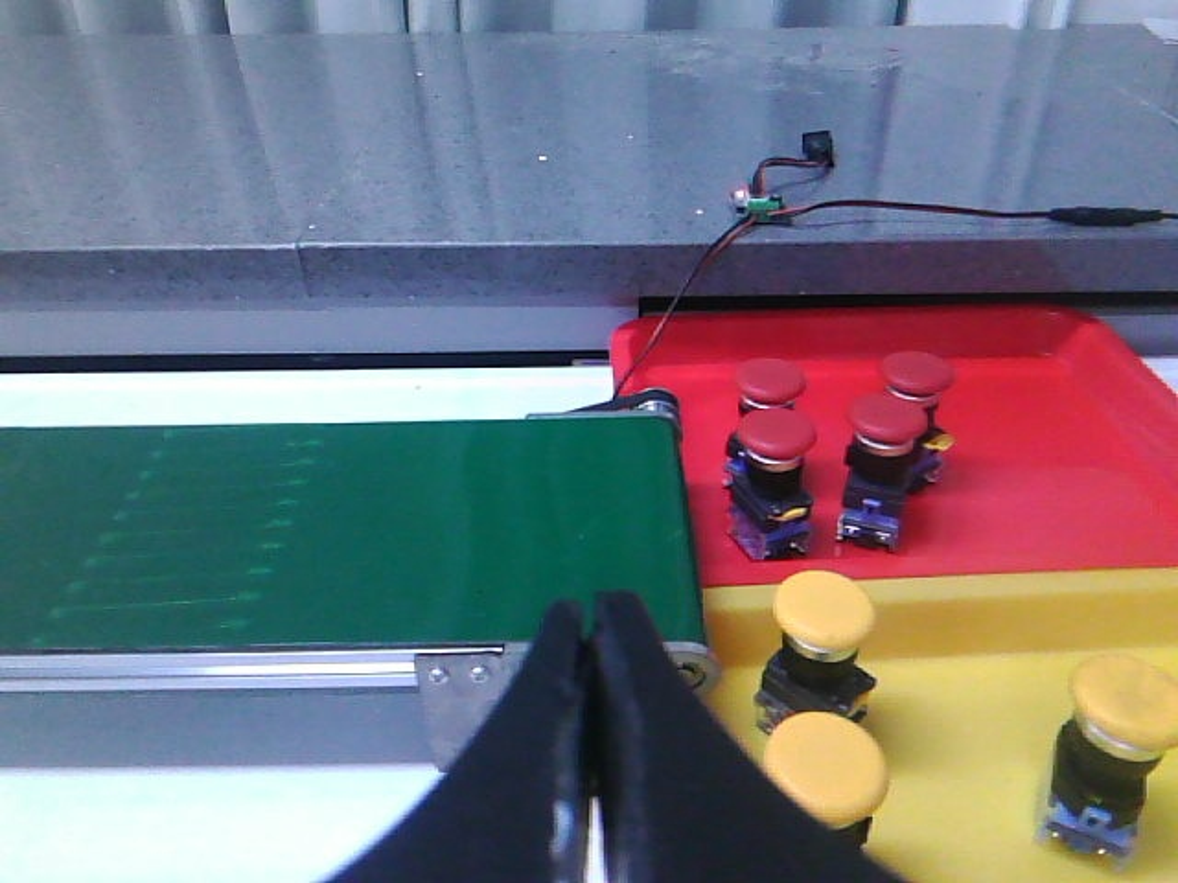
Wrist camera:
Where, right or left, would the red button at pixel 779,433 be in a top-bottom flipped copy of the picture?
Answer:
right
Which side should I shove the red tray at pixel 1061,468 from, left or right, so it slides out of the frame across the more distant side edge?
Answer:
right
